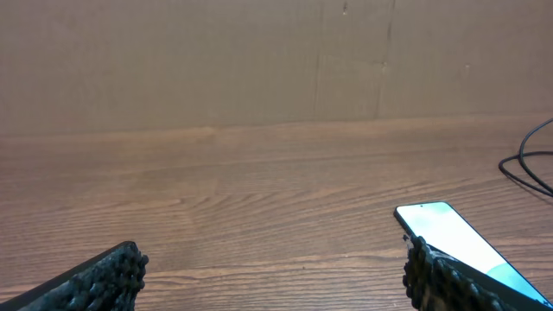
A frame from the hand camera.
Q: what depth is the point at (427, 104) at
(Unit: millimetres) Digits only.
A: 651
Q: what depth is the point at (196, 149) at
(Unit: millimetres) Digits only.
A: 525
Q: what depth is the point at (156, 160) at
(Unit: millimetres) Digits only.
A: 490
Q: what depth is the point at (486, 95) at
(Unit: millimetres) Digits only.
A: 657
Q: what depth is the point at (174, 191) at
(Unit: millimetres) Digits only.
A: 411
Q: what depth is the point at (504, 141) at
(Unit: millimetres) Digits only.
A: 547
